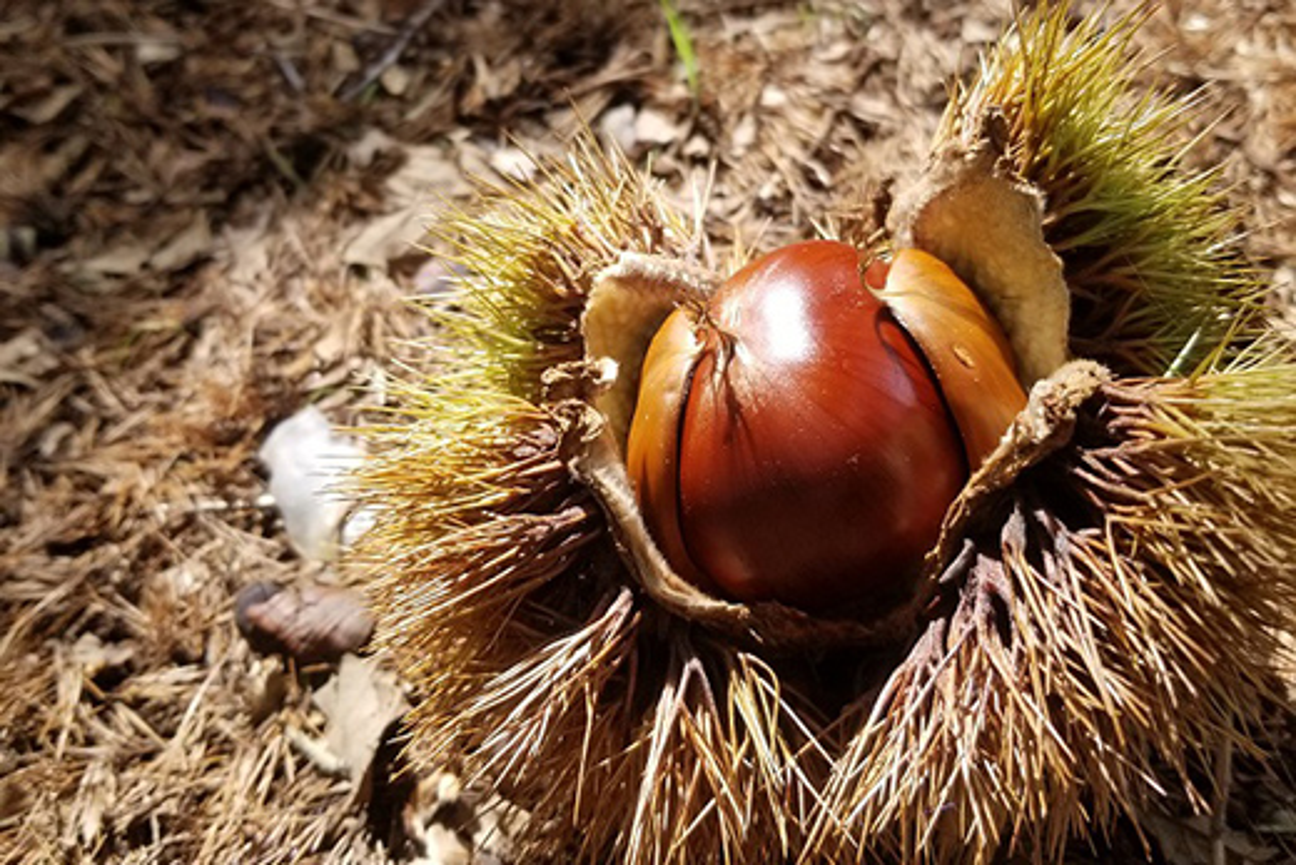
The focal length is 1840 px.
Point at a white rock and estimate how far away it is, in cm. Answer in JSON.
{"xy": [310, 479], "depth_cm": 19.8}
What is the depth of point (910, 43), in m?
0.215
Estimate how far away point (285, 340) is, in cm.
21.3
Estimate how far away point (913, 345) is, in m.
0.148
